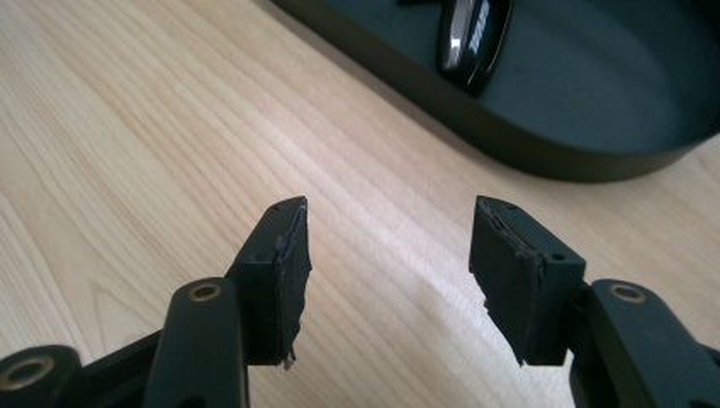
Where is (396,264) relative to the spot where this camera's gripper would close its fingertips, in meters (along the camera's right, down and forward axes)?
(0.007, 0.019, 0.046)

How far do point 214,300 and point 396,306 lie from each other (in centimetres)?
10.0

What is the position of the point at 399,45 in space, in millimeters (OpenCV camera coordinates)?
(22, -87, 202)

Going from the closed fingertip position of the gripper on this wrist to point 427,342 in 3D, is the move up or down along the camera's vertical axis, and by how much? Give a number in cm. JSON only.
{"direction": "down", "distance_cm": 4.9}

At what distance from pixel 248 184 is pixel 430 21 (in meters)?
0.135

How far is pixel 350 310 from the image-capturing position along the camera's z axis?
0.153 m

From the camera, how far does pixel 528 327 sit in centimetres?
7.2

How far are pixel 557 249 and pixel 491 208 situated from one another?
22 millimetres

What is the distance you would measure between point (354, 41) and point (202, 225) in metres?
0.117

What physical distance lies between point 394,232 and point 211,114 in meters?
0.114

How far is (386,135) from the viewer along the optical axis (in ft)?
0.596

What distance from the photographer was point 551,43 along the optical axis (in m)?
0.195

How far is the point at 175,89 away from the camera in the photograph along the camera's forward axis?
0.201m

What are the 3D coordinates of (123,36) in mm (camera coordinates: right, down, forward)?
(-141, -100, 219)

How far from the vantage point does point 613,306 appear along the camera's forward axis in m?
0.061

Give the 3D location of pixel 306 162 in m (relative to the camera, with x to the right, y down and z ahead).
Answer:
(-0.026, -0.020, 0.179)

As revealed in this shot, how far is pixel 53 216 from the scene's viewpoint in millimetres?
178

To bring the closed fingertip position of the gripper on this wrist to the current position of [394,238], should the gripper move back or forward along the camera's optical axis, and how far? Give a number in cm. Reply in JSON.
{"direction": "forward", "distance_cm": 5.0}

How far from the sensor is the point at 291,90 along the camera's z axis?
19.6cm

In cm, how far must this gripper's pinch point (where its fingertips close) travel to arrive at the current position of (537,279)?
5.0

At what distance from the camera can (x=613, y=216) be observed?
15.9 centimetres

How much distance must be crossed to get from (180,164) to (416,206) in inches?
4.65

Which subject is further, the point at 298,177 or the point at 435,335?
the point at 298,177

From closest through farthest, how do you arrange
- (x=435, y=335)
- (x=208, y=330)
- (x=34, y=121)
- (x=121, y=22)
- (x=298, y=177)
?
1. (x=208, y=330)
2. (x=435, y=335)
3. (x=298, y=177)
4. (x=34, y=121)
5. (x=121, y=22)

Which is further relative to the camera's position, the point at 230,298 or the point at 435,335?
the point at 435,335

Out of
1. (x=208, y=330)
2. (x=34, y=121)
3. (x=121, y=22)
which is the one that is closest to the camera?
(x=208, y=330)

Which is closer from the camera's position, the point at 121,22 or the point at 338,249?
the point at 338,249
